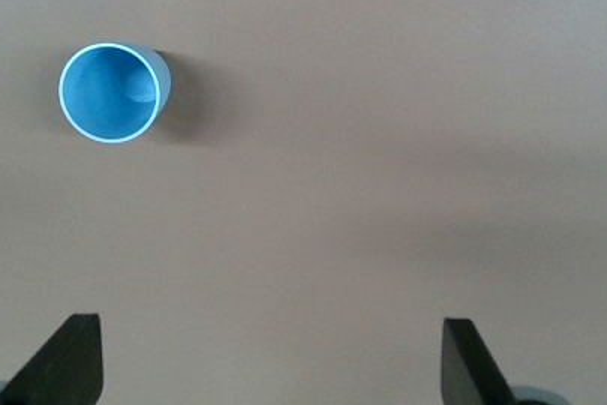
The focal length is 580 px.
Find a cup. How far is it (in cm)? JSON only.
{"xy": [111, 93], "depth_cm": 52.9}
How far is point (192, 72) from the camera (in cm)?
55.2
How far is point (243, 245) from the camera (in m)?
0.588
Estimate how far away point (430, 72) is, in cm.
56.1
